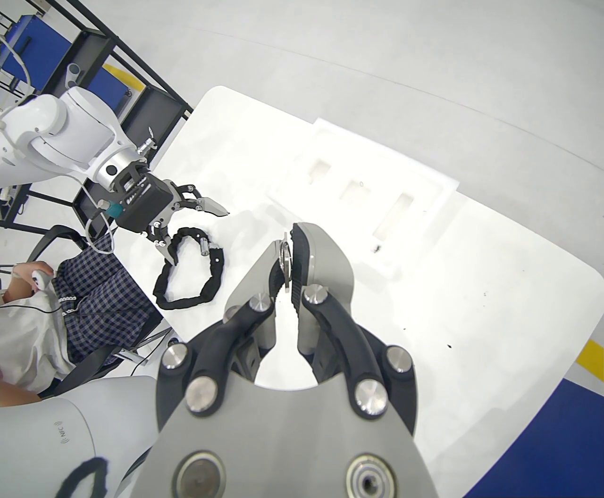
(1) Taking point [361, 360] as the closer one, how much farther is point [508, 15]? Round it.
Solution: 96 cm
(2) In this picture, how far from the camera is point [478, 23]? Round it.
Solution: 107 cm
(3) Does point [351, 53] sit beyond the 300 cm mark from the camera? Return a boolean.
Solution: false
(4) Point [118, 458] is how far from the camera? Round it.
Solution: 34 cm
(5) What's the z-distance of point [116, 435] from the camera? Round it.
Solution: 36 cm
